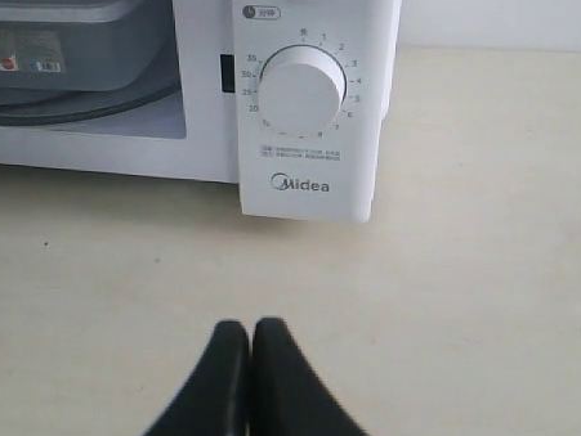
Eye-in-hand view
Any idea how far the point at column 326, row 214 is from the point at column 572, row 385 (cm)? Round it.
15 cm
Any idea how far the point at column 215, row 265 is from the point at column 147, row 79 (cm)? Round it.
15 cm
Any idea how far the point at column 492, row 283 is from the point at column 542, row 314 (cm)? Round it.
3 cm
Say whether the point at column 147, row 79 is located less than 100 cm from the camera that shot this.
yes
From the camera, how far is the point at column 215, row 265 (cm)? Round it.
38 cm
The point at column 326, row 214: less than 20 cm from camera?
no
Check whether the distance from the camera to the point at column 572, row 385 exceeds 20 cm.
yes
